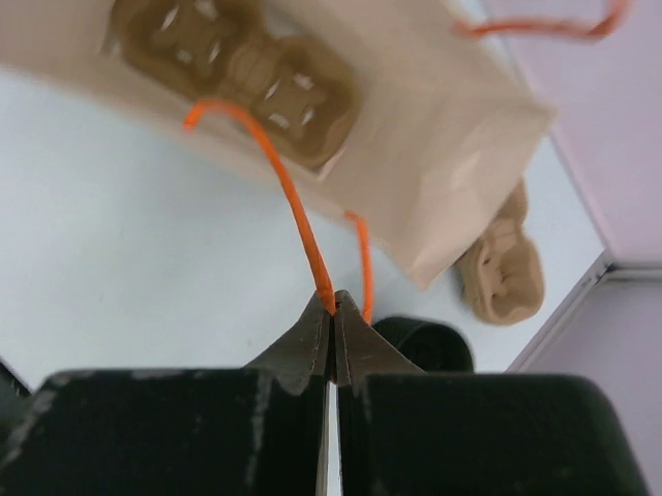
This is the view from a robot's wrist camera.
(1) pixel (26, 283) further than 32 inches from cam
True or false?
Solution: False
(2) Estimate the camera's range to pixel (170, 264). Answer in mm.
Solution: 387 millimeters
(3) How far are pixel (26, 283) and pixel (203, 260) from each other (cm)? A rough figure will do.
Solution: 15 centimeters
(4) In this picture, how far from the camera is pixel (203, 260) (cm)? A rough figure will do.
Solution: 40 centimeters
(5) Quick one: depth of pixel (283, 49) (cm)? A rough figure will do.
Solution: 37 centimeters
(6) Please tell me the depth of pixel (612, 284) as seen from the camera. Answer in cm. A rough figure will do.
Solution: 69 centimeters
